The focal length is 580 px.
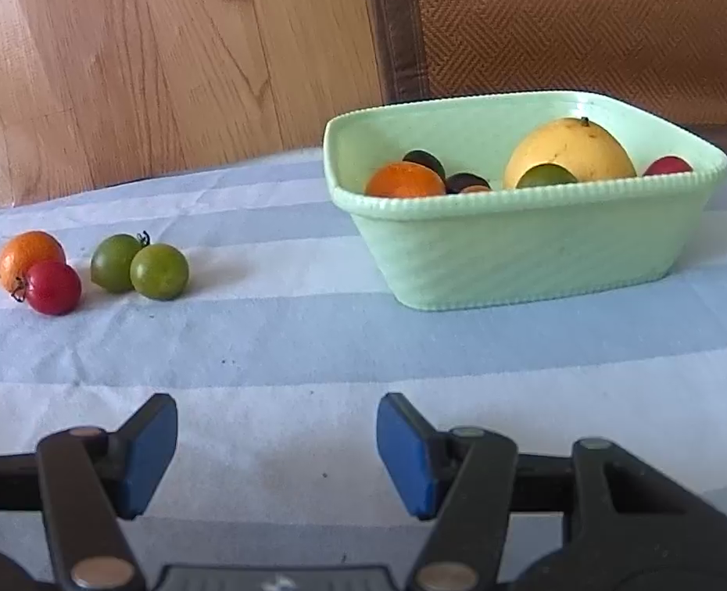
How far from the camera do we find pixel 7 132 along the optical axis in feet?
1.52

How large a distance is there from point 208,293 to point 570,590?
23.6 cm

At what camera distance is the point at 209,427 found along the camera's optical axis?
18.9 centimetres

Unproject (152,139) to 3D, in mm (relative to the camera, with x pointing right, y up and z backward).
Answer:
(-183, 138, -476)

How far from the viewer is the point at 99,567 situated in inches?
2.16

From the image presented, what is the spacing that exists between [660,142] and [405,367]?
178 mm

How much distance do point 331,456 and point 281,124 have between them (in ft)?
1.19

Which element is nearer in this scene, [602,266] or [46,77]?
[602,266]

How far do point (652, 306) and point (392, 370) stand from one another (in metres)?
0.11

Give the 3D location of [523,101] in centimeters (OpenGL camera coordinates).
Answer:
(10.2, 11.8, -34.0)

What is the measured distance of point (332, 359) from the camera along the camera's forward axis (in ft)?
0.70

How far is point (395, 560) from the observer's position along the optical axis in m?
0.14

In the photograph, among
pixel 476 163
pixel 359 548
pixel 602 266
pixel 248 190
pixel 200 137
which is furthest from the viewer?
pixel 200 137

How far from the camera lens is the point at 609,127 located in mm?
311

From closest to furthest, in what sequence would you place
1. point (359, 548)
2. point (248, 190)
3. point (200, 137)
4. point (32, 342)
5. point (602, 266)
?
point (359, 548), point (602, 266), point (32, 342), point (248, 190), point (200, 137)

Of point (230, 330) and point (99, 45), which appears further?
point (99, 45)

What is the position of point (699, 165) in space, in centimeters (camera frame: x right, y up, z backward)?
(15.2, 5.4, -22.4)

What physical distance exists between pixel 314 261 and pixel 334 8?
250 mm

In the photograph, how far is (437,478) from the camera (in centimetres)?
9.2

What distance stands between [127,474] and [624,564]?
0.249 feet

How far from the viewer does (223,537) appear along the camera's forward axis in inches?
5.84

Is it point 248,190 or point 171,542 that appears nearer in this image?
point 171,542

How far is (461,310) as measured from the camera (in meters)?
0.23
